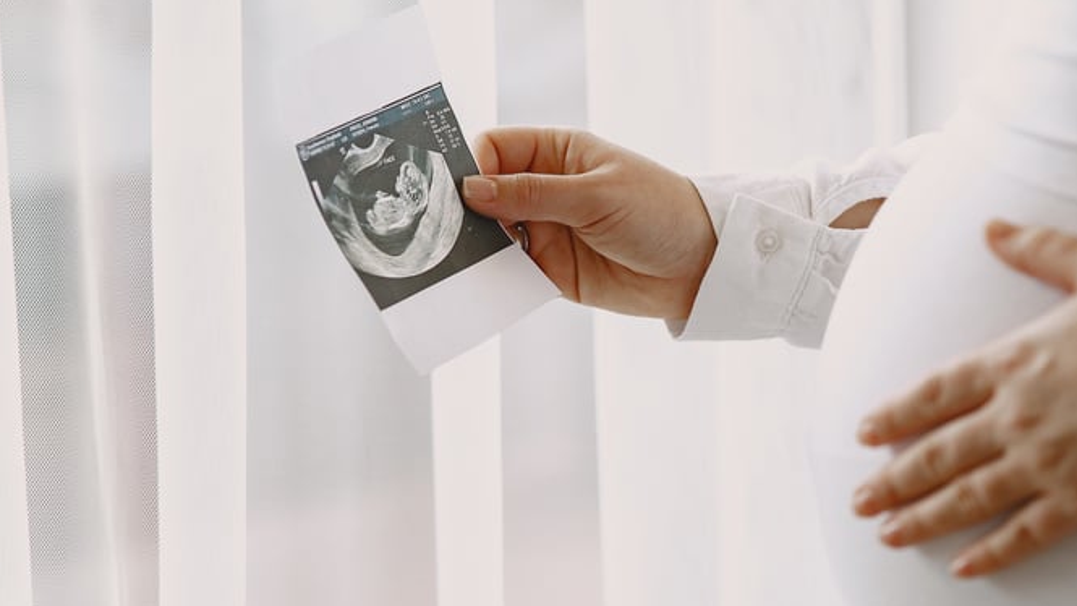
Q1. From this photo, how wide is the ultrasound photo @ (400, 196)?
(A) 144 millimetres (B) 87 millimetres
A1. B

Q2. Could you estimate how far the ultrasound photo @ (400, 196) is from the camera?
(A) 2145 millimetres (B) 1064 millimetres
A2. B

